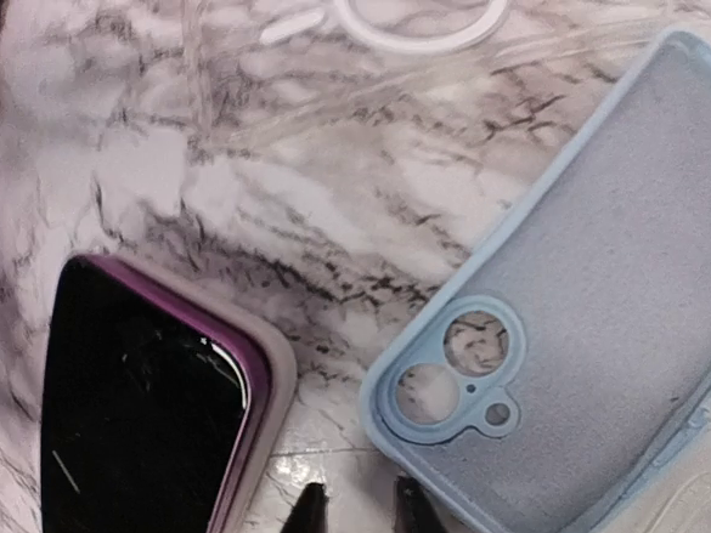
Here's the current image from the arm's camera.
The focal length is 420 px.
Query: What's the left-right separation from the fingertips to the blue case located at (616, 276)?
1: left by 65 millimeters
2: right by 65 millimeters
Result: 2: right by 65 millimeters
Query: In gripper terms, how much left/right and up/down until the tool tip points at the purple phone?
1: left by 51 millimeters, then down by 24 millimeters
2: right by 51 millimeters, then up by 24 millimeters
3: right by 51 millimeters, then down by 24 millimeters
4: left by 51 millimeters, then up by 24 millimeters
Result: 4: left by 51 millimeters, then up by 24 millimeters
Query: In the wrist-mounted camera's picture, how far above or below the tool's aim does the blue case appear?
1: down by 49 millimeters
2: up by 49 millimeters
Result: 2: up by 49 millimeters
Query: What's the depth of the blue case in this frame?
1: 59 millimeters
2: 231 millimeters
3: 147 millimeters
4: 93 millimeters
Result: 4: 93 millimeters
